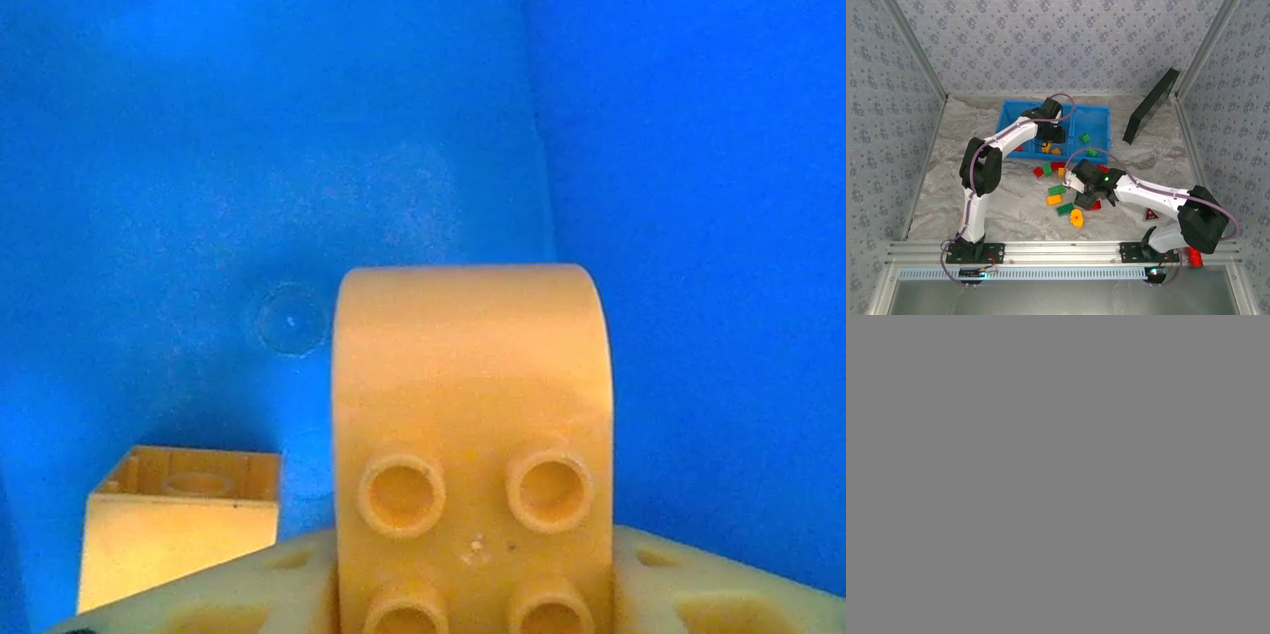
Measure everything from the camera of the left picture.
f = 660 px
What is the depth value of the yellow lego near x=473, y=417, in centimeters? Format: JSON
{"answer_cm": 7.3}

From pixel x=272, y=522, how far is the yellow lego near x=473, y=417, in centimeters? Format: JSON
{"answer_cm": 6.2}

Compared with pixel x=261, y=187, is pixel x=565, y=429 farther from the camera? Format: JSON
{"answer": false}

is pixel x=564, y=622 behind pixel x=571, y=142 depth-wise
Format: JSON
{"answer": false}

